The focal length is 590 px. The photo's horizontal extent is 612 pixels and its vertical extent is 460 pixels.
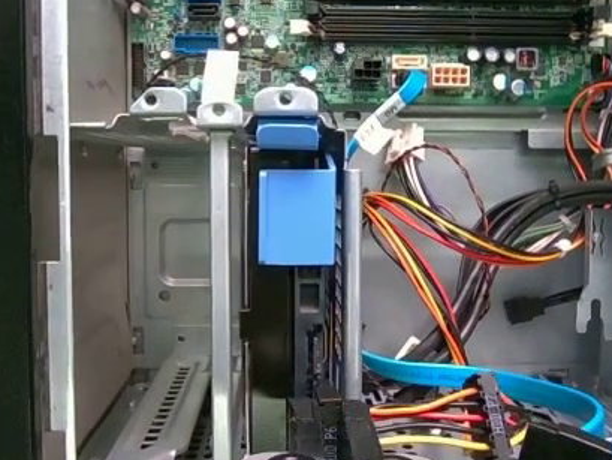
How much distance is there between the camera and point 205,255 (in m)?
0.315

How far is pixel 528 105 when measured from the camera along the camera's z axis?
0.304 meters

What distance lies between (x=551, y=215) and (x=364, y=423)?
202 mm

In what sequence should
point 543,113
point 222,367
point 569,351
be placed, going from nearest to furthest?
point 222,367 < point 543,113 < point 569,351

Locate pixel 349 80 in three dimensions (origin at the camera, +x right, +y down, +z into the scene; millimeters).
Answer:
(22, -75, 294)

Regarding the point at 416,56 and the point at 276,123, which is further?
the point at 416,56

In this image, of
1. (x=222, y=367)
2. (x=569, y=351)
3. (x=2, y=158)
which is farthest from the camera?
(x=569, y=351)

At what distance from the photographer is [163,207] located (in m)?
0.312

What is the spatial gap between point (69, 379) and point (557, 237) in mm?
224

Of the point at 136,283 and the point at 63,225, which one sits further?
the point at 136,283

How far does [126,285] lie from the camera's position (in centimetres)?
30.4

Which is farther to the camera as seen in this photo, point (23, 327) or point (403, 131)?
point (403, 131)

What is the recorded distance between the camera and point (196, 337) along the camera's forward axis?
318 millimetres

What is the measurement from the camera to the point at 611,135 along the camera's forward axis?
29.1 cm

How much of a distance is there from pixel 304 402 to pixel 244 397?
0.056ft

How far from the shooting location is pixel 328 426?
0.498ft

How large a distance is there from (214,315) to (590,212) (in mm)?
183

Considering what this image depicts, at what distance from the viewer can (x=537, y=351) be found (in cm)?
33.0

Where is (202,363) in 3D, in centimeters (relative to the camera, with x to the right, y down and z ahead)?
(-5.3, 6.7, 30.4)

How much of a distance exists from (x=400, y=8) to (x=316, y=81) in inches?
2.16

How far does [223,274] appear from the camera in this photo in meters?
0.165

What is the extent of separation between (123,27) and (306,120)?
0.168m

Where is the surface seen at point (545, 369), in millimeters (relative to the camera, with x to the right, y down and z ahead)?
(132, 77, 332)
